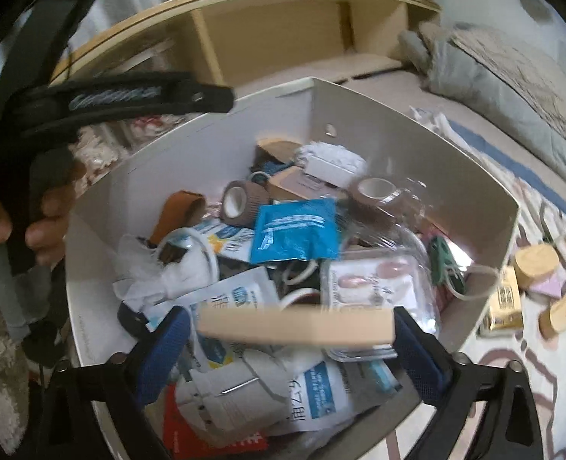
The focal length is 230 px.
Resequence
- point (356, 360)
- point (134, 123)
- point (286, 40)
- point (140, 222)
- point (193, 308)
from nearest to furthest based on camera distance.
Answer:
point (356, 360)
point (193, 308)
point (140, 222)
point (134, 123)
point (286, 40)

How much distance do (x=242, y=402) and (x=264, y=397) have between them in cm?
1.2

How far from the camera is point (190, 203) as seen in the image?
0.208 m

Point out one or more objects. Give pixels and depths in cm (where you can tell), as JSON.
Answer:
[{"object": "white box", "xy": [420, 159], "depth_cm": 18.7}, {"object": "wooden lids", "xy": [534, 260]}]

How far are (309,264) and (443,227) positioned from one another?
152 millimetres

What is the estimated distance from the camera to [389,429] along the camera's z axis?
63mm

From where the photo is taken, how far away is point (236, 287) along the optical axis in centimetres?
14.3

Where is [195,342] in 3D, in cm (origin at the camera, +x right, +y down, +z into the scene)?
(-5.8, 7.3, 13.4)

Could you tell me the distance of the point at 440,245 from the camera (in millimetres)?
152

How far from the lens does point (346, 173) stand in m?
0.219

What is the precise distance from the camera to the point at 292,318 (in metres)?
0.096

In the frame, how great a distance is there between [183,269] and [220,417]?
0.111m

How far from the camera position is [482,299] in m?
0.091

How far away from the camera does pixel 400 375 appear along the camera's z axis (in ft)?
0.350

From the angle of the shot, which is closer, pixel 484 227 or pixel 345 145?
pixel 484 227

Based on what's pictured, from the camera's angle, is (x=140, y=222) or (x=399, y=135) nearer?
(x=399, y=135)

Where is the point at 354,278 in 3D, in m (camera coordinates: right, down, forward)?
(0.047, 0.032, 0.147)

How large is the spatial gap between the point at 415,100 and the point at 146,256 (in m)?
0.623
